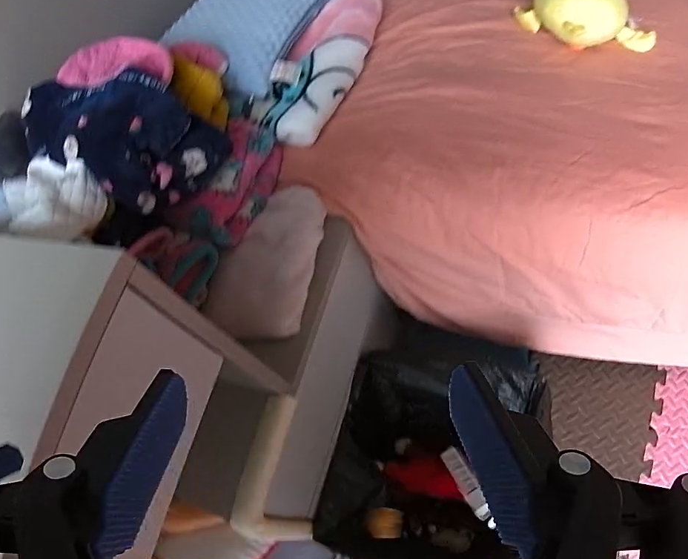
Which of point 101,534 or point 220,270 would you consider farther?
point 220,270

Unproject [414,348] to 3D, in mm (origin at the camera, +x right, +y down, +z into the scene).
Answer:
(135, 131, 855)

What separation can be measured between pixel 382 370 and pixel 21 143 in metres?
0.737

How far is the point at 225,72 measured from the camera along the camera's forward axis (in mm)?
661

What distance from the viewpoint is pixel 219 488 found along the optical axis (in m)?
0.529

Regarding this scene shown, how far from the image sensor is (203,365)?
41.9cm

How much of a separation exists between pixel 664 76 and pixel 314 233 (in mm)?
664

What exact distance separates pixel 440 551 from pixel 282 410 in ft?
1.338

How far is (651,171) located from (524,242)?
8.63 inches

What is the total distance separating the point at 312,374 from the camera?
617 millimetres

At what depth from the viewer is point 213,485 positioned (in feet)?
1.749

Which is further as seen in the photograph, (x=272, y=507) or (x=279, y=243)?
(x=279, y=243)

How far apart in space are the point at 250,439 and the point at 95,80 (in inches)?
21.43

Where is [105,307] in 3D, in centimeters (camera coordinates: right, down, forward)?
(-17.4, 2.2, 30.1)

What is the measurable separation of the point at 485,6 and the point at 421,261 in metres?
0.583

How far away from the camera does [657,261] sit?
54.4cm

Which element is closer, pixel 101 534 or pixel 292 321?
pixel 101 534

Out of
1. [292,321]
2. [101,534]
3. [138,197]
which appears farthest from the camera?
[292,321]

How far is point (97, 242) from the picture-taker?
543 millimetres

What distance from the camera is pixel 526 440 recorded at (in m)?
0.090

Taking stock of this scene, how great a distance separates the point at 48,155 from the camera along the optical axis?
0.551 meters

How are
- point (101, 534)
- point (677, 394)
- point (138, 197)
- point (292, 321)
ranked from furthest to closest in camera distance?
point (677, 394) > point (292, 321) > point (138, 197) > point (101, 534)

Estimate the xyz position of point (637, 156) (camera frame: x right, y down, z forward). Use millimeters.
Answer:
(422, -169, 534)
